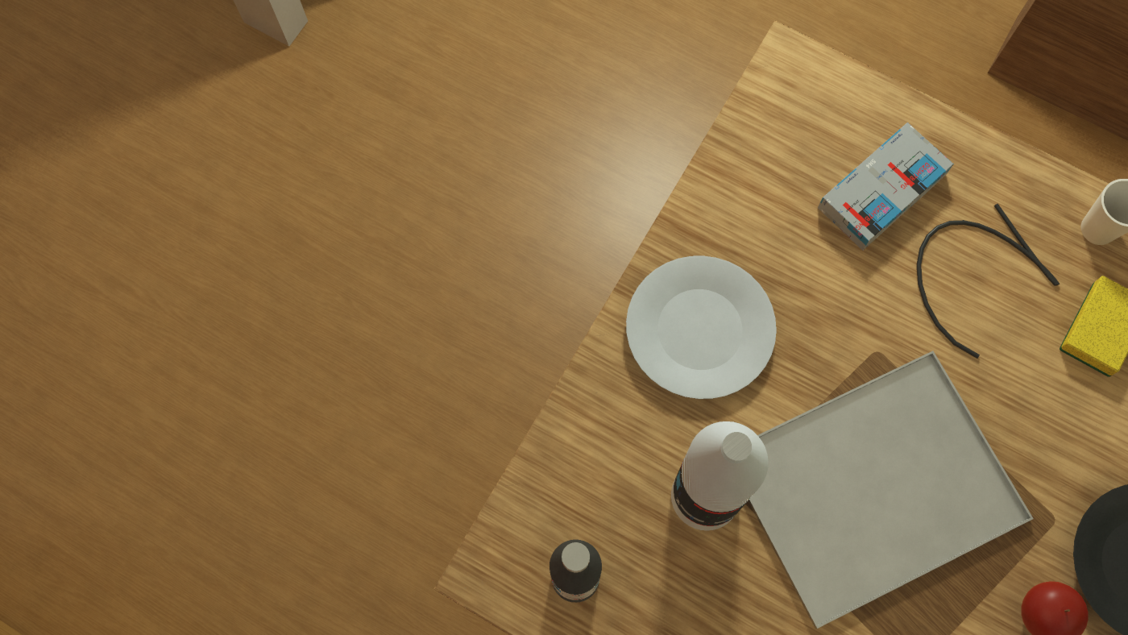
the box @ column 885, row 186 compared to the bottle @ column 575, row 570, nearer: The bottle
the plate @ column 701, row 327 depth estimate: 159 cm
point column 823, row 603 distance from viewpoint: 148 cm
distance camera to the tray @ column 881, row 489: 152 cm
